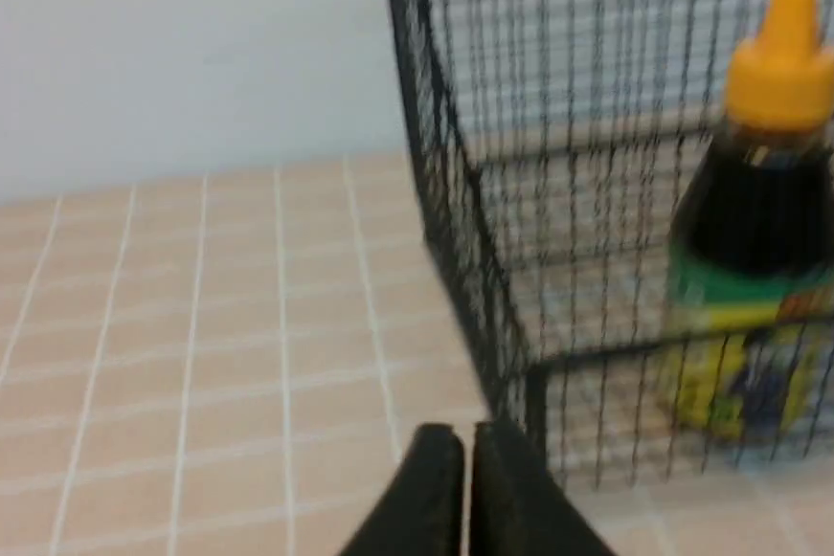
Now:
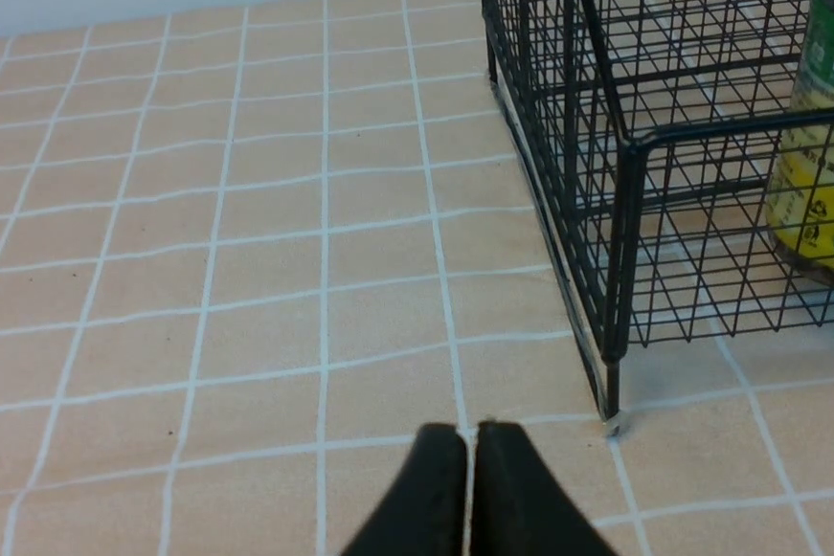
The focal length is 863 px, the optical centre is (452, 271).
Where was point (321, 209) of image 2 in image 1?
[281, 366]
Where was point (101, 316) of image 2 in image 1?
[87, 467]
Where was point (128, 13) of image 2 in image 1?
[97, 184]
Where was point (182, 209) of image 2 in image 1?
[155, 369]
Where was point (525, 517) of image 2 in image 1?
on the gripper
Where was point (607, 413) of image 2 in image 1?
out of view
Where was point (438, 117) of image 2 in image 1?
[381, 279]
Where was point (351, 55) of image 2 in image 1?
[302, 222]
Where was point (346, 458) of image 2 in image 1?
out of view
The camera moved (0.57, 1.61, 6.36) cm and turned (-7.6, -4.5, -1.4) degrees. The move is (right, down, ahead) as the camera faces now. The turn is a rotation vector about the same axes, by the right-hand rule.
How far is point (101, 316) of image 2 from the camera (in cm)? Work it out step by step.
In image 1: (87, 467)
Lens distortion: small
Corrected for the turn = (87, 467) rotated by (7.6, 4.5, 1.4) degrees = (168, 338)
Disparity in x = 168 − 101 = 67 px
Pixels from centre = 168 − 452 = -284 px
Depth = (focal length × move right − pixels from centre × move ahead) / disparity = (863 × 0.57 − (-284) × 6.36) / 67 = (491.91 − (-1806.24)) / 67 = 2298.15 / 67 = 34.3 cm
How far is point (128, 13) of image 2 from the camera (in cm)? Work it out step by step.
In image 1: (97, 184)
Lens distortion: small
Corrected for the turn = (97, 184) rotated by (7.6, 4.5, 1.4) degrees = (171, 62)
Disparity in y = 62 − 13 = 49 px
Pixels from centre = 62 − 271 = -209 px
Depth = (focal length × move down − pixels from centre × move ahead) / disparity = (863 × 1.61 − (-209) × 6.36) / 49 = (1389.43 − (-1329.24)) / 49 = 2718.67 / 49 = 55.5 cm
